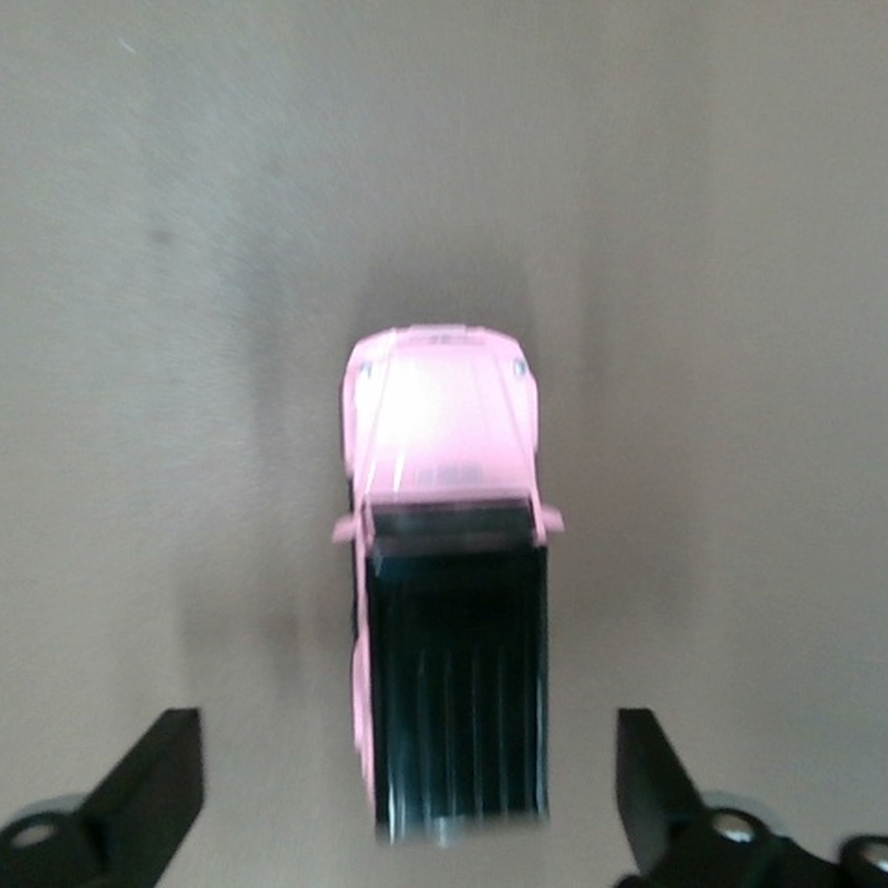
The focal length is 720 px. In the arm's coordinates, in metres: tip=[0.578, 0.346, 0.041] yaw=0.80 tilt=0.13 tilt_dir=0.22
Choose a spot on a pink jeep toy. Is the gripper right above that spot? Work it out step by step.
Pink jeep toy: pixel (446, 526)
Spot straight below the gripper: (410, 723)
Offset right in the picture ≈ 0.008 m
Offset up in the picture ≈ 0.049 m
Picture right, in the arm's axes = (cos(yaw), sin(yaw)) = (cos(0.80), sin(0.80)) = (0.697, 0.717)
Picture up, in the arm's axes = (-sin(yaw), cos(yaw)) = (-0.717, 0.697)
Move = offset right · picture right + offset up · picture up = 0.008 · (0.697, 0.717) + 0.049 · (-0.717, 0.697) = (-0.030, 0.040) m
Target = tip + move = (0.578, 0.346) + (-0.030, 0.040) = (0.548, 0.386) m
Length of the move = √((-0.030)² + 0.040²) = 0.050 m
Lined up (within 0.02 m)? 0.050 ≥ 0.02, so no
